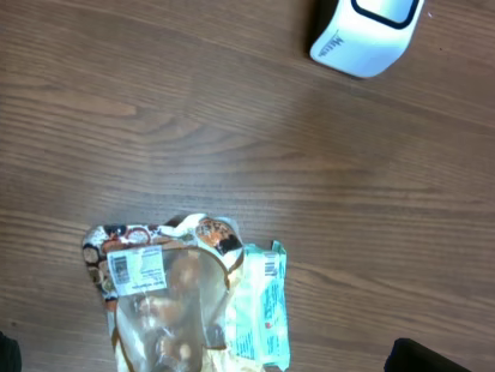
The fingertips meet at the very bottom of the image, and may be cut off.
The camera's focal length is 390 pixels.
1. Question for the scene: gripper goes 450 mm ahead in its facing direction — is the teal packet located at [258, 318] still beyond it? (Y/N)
N
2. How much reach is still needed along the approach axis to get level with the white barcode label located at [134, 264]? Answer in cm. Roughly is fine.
22 cm
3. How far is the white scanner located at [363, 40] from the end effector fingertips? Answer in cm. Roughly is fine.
40 cm
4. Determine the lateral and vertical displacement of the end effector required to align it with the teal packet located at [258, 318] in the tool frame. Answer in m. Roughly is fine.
0.06 m right, 0.18 m down
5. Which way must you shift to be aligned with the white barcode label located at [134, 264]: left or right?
left
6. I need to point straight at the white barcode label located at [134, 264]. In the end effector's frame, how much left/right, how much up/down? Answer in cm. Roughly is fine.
6 cm left, 12 cm down
